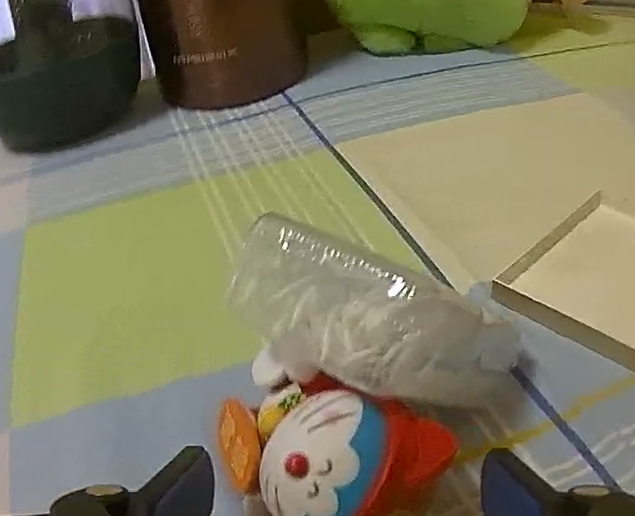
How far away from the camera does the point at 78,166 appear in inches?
15.09

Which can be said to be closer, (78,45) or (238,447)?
(238,447)

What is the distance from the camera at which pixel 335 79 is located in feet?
1.45

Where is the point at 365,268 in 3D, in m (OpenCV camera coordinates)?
(0.011, 0.002, 0.152)

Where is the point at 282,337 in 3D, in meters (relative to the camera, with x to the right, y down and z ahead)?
(-0.009, 0.019, 0.161)

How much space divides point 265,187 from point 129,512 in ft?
0.81

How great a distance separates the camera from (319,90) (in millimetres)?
429

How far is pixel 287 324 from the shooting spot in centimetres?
15.8

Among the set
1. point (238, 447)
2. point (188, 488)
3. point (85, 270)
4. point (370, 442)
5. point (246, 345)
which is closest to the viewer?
point (188, 488)

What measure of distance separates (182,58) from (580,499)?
383 millimetres

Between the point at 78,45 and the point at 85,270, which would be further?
the point at 78,45

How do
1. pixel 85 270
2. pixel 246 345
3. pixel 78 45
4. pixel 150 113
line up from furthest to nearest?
pixel 150 113 → pixel 78 45 → pixel 85 270 → pixel 246 345

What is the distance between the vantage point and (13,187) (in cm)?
37.4

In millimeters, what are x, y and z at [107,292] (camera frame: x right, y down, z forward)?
(-90, 14, 275)

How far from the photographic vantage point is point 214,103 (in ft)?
1.39

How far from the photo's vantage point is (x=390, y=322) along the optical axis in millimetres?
147

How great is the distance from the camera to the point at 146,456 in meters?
0.20

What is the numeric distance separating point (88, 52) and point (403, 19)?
8.30 inches

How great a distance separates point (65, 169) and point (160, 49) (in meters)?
0.10

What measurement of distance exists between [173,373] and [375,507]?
0.11 meters

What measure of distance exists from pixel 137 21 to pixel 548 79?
0.28m

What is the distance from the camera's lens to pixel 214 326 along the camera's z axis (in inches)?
9.82

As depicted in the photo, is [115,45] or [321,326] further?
[115,45]
